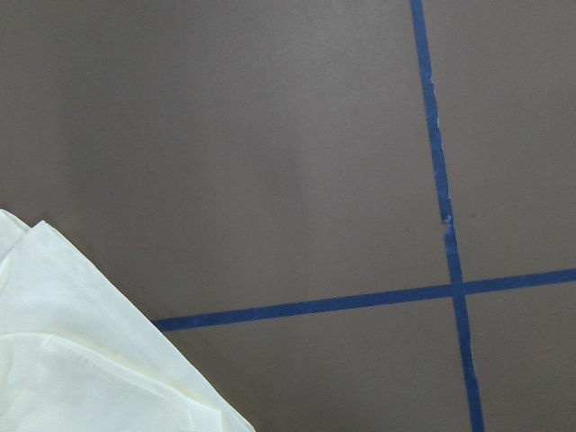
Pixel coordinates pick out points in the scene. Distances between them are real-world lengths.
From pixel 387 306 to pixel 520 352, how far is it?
110 millimetres

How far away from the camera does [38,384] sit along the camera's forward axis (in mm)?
309

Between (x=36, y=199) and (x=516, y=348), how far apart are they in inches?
15.63

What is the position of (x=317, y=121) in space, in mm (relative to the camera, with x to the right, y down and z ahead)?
(23, -76, 340)

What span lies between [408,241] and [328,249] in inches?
2.54

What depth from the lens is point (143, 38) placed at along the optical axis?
13.56 inches

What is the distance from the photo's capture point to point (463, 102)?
1.126 feet

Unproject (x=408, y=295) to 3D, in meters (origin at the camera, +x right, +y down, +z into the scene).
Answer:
(0.094, 0.064, 0.329)

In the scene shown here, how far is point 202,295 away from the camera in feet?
1.068

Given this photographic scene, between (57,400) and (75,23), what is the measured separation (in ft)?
0.980

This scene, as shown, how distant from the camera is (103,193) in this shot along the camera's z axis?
0.331m

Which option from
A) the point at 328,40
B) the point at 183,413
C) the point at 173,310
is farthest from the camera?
the point at 328,40

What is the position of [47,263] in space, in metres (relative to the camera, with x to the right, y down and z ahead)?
(-0.184, 0.037, 0.316)

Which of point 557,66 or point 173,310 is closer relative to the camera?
point 173,310

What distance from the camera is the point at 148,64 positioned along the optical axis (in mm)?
343

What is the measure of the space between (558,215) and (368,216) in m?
0.154

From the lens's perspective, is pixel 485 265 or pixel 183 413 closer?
pixel 183 413

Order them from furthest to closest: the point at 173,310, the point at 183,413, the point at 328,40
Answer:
the point at 328,40, the point at 173,310, the point at 183,413

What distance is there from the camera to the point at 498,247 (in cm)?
33.3

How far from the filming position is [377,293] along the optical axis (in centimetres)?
32.9

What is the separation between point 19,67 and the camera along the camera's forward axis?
0.341m

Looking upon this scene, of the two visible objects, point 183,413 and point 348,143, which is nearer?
point 183,413

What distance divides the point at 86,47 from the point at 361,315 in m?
0.313
